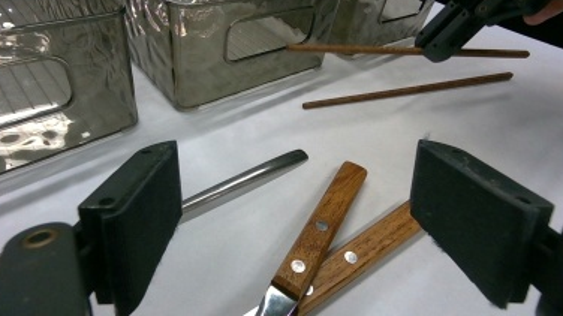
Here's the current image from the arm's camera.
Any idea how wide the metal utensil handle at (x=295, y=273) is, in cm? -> 1.3 cm
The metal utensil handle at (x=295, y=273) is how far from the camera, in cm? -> 13.2 cm
